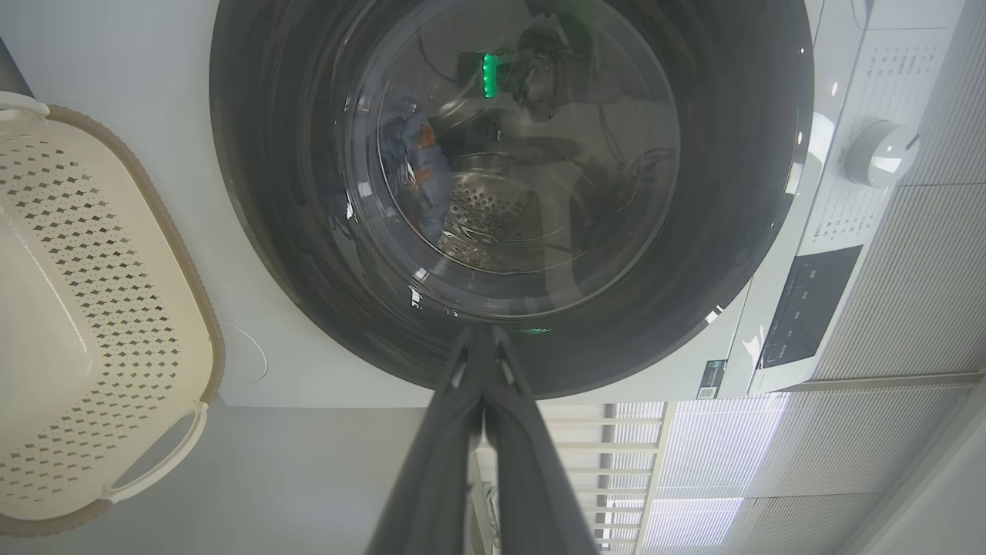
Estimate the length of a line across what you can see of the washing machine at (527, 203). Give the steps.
Physical size ≈ 63.1 cm
Edge pixels: (230, 203), (887, 203)
Size in pixels = 887 − 230 = 657 px
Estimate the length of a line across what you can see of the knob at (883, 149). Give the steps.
Physical size ≈ 5.6 cm
Edge pixels: (874, 186), (891, 121)
Size in pixels = √((891 − 874)² + (186 − 121)²) = 67 px
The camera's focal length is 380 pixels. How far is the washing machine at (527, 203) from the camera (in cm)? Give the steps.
Distance from the camera = focal length × physical size ÷ size in pixels = 380 × 63.1 ÷ 657 = 36.5 cm
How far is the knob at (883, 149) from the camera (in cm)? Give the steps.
Distance from the camera = focal length × physical size ÷ size in pixels = 380 × 5.6 ÷ 67 = 31.8 cm
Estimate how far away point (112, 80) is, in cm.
31.1
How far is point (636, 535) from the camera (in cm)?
231.7
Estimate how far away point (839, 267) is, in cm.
39.5
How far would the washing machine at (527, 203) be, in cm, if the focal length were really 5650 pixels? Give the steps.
Distance from the camera = focal length × physical size ÷ size in pixels = 5650 × 63.1 ÷ 657 = 542.6 cm
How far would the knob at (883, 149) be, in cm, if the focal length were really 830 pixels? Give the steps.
Distance from the camera = focal length × physical size ÷ size in pixels = 830 × 5.6 ÷ 67 = 69.4 cm
